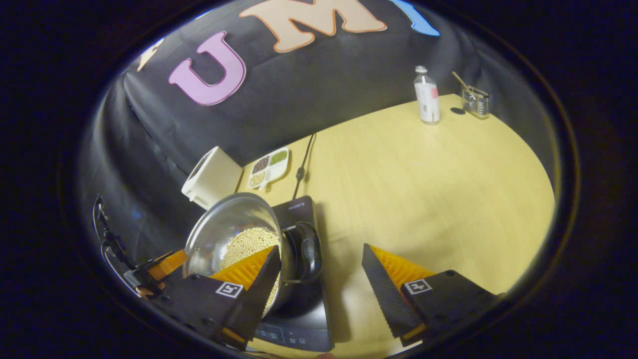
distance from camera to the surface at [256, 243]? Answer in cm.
24.1 cm.

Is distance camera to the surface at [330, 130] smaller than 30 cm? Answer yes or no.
No.

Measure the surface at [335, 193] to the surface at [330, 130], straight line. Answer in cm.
29.5 cm.

